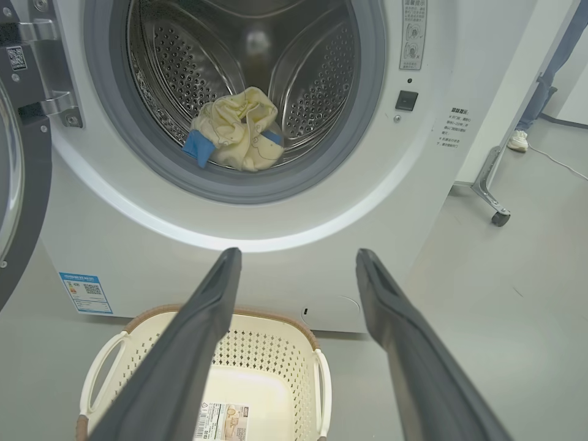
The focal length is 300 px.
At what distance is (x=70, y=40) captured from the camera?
0.998 ft

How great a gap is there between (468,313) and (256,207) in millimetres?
614

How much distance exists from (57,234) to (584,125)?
174.18 inches

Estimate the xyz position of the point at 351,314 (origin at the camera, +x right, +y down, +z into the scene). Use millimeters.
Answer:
(109, 180, 573)

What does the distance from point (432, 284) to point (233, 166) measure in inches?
24.69

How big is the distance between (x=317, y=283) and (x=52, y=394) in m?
0.468

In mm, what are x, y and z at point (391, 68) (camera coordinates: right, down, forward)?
(109, -171, 330)

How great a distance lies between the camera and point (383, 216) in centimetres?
43.0

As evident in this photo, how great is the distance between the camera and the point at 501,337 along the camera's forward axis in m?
0.678

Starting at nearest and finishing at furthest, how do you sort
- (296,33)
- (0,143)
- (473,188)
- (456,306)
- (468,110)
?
(0,143) → (468,110) → (296,33) → (456,306) → (473,188)

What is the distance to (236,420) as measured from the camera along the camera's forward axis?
474 mm

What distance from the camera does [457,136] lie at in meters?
0.359

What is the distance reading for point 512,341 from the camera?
0.674m

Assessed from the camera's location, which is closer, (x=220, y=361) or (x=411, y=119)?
(x=411, y=119)

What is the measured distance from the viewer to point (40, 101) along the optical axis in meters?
0.305

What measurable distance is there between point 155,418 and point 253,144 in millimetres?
464

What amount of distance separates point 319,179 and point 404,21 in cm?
20.5

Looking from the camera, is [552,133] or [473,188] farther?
[552,133]

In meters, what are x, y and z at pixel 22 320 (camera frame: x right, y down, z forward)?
(-0.528, 0.195, 0.569)

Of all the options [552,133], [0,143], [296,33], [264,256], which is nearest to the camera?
[0,143]

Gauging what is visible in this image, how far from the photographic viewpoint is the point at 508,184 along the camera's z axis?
1429 millimetres

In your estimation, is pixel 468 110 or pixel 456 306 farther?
pixel 456 306

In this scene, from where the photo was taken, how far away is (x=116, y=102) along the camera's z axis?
1.136 ft
